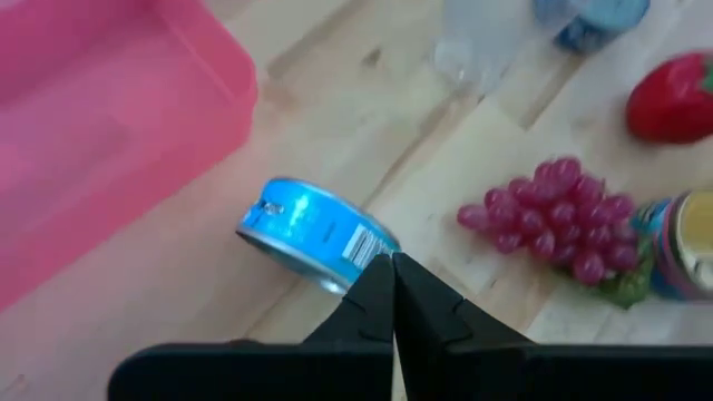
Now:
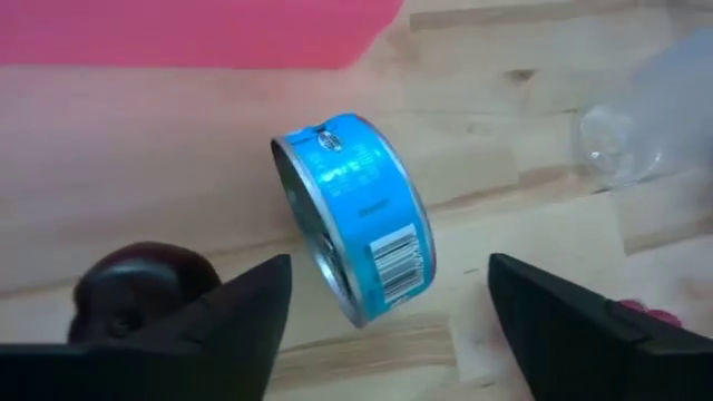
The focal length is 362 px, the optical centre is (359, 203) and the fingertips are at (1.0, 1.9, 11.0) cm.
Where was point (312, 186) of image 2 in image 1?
[282, 246]
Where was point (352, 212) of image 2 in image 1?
[318, 243]
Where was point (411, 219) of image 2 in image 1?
[357, 222]
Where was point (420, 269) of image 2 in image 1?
[385, 246]
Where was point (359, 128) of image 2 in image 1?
[286, 187]
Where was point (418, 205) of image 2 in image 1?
[356, 210]
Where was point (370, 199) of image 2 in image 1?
[323, 229]
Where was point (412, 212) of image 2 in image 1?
[355, 216]
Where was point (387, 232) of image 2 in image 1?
[347, 240]
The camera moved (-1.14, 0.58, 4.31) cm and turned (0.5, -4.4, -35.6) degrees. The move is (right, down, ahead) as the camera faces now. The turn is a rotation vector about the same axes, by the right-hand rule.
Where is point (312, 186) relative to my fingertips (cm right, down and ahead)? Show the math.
Same point in image 1: (282, 246)
Lens distortion: small
With the camera's turn undone = (282, 246) rotated by (-0.5, 4.4, 35.6) degrees = (298, 205)
Shift in y = 205 − 186 = 19 px
Pixels from centre = 205 − 203 = 2 px
Depth = (focal length × move down − pixels from centre × move ahead) / shift = (362 × 0.58 − 2 × 4.31) / 19 = (209.96 − 8.62) / 19 = 201.34 / 19 = 10.6 cm
Right of the camera = (x − centre x) × depth / focal length = (312 − 359) × 10.6 / 362 = -1.4 cm
Down from the camera = (y − centre y) × depth / focal length = (186 − 203) × 10.6 / 362 = -0.5 cm
From the fingertips = (right, down, depth) − fingertips = (-1.4, -0.5, 10.6) − (1.0, 1.9, 11.0) = (-2.4, -2.4, -0.4) cm
If I closed now, would that point be between the fingertips? no
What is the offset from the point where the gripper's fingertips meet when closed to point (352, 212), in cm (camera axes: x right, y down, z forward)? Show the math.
Same point in image 1: (318, 243)
Lens distortion: small
With the camera's turn undone = (318, 243) rotated by (-0.5, 4.4, 35.6) degrees = (328, 223)
Shift in x = 328 − 352 = -24 px
Pixels from centre = 328 − 359 = -31 px
Depth = (focal length × move right − pixels from centre × move ahead) / shift = (362 × (-1.14) − (-31) × 4.31) / (-24) = (-412.68 − (-133.61)) / (-24) = -279.07 / (-24) = 11.6 cm
Right of the camera = (x − centre x) × depth / focal length = (352 − 359) × 11.6 / 362 = -0.2 cm
Down from the camera = (y − centre y) × depth / focal length = (212 − 203) × 11.6 / 362 = 0.3 cm
From the fingertips = (right, down, depth) − fingertips = (-0.2, 0.3, 11.6) − (1.0, 1.9, 11.0) = (-1.2, -1.6, 0.6) cm
If I closed now, would that point be between the fingertips? maybe
